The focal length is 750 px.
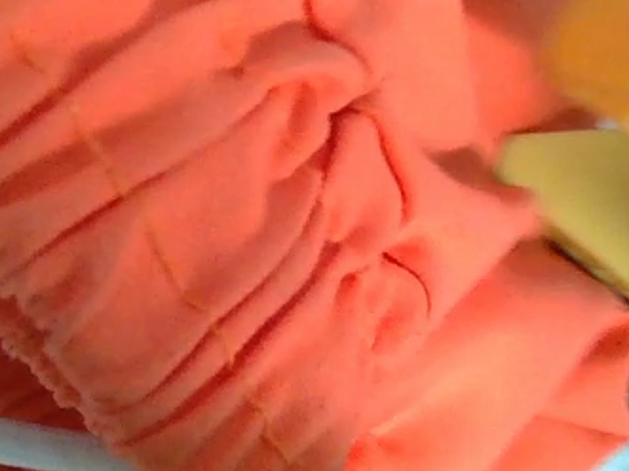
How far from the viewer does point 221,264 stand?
0.081 m

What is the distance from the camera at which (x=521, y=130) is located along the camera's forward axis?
0.793 feet

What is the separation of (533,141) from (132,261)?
0.613ft

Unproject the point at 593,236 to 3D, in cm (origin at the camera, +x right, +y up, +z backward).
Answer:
(8.3, 0.0, -23.3)

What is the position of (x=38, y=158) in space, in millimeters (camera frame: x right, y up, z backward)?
(-27, 8, -71)

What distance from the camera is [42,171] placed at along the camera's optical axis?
0.234 feet

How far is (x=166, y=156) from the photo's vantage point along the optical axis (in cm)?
7.9

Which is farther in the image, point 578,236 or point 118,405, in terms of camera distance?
point 578,236

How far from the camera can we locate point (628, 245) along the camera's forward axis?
23.2 cm

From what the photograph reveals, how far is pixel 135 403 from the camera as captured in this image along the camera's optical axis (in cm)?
6.9

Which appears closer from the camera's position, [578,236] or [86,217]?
[86,217]

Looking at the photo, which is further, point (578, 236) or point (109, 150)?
point (578, 236)

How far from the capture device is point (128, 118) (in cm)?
7.8

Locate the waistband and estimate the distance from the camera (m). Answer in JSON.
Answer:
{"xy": [124, 173], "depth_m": 0.075}

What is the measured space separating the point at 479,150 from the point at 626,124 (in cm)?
8.0

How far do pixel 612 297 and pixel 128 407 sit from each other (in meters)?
0.211

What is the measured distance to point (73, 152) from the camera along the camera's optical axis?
0.073 meters
